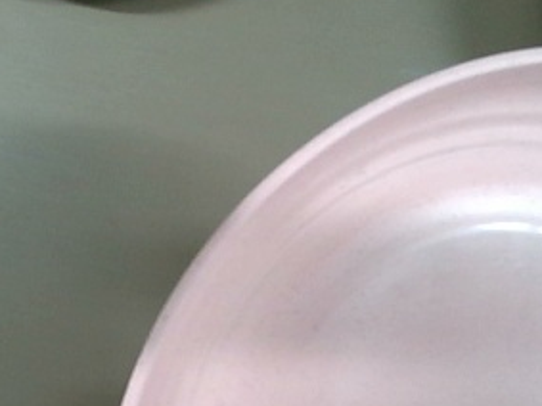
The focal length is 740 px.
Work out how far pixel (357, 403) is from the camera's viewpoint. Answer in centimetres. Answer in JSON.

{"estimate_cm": 18.1}

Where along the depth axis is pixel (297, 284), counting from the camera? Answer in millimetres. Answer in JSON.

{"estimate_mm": 170}

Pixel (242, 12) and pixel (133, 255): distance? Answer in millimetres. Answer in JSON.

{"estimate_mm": 120}

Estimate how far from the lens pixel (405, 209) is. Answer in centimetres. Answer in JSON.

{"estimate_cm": 17.4}

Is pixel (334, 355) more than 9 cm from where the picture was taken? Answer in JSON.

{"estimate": true}

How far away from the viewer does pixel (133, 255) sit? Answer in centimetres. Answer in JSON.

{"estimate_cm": 33.8}

